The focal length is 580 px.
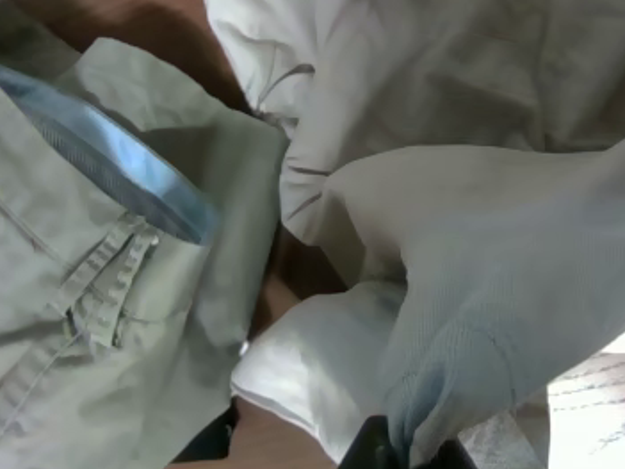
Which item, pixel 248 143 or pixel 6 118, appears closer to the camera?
pixel 6 118

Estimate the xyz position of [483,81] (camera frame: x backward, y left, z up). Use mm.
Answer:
(-289, -88, 79)

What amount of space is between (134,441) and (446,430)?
0.218m

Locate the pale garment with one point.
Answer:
(545, 275)

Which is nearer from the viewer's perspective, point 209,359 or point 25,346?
point 25,346

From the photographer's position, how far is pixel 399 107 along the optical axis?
299mm

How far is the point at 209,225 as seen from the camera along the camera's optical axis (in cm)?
26.4

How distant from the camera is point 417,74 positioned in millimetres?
295

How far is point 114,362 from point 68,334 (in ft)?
0.082

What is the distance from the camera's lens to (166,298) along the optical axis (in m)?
0.246

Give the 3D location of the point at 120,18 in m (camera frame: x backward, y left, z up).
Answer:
(-0.364, 0.112, 0.128)

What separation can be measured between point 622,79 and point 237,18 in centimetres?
21.0

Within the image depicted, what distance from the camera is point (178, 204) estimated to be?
0.279m

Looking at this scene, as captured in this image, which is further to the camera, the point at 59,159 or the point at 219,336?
the point at 219,336

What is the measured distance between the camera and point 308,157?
0.306 meters

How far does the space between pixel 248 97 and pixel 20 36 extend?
13.8 centimetres

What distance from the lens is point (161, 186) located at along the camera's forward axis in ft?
0.936

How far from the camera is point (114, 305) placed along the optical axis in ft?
0.800
